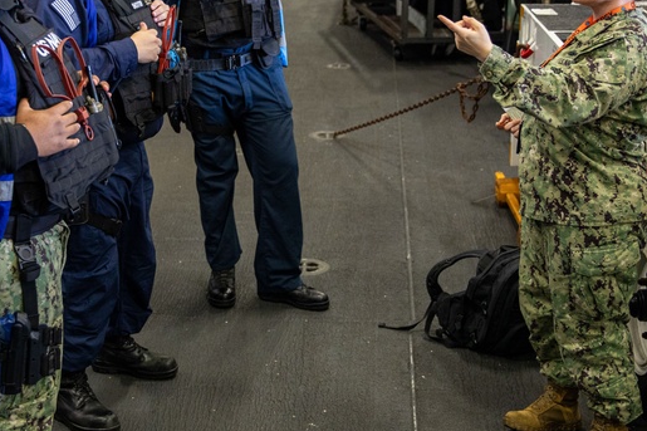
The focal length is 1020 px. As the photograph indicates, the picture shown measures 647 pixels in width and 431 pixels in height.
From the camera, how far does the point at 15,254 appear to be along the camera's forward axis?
2.59 metres

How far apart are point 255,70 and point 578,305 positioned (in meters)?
1.78

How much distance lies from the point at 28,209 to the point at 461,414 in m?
1.96

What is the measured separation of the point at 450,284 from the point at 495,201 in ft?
4.14

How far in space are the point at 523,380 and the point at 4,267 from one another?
2.30 metres

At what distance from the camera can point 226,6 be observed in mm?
4241

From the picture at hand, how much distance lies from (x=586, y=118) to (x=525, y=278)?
29.0 inches

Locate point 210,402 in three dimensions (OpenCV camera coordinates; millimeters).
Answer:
(-435, 717, 3910)

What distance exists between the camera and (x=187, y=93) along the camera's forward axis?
12.8 feet

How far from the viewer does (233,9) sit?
426cm

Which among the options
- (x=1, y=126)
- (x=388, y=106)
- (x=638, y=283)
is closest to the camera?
(x=1, y=126)

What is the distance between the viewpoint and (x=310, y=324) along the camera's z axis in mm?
4570

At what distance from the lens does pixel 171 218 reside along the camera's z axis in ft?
19.3

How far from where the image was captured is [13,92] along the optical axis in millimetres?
2485

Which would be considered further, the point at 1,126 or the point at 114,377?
the point at 114,377

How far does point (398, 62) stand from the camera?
10.1 m

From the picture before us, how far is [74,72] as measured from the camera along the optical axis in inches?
106

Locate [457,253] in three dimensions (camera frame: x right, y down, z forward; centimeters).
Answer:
(69, 19, 536)

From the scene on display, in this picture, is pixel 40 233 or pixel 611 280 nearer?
pixel 40 233

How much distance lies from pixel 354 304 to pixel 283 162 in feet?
2.52

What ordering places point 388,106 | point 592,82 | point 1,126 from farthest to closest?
point 388,106 > point 592,82 > point 1,126

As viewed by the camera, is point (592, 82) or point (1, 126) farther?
point (592, 82)

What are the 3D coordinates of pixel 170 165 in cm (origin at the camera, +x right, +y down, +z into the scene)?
(-105, -34, 690)
